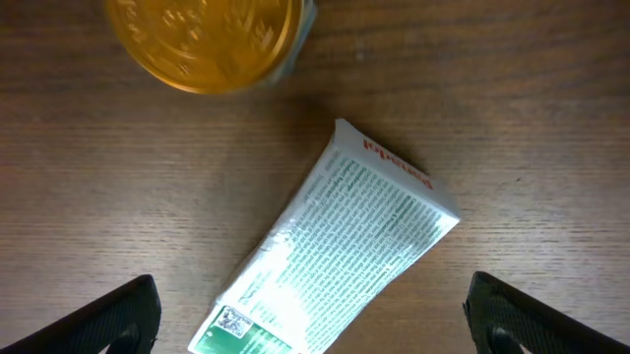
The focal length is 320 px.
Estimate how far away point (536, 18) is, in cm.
10.6
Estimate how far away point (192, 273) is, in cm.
15.7
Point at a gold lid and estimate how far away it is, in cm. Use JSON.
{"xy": [211, 44], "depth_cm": 6.8}
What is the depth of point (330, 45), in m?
0.113
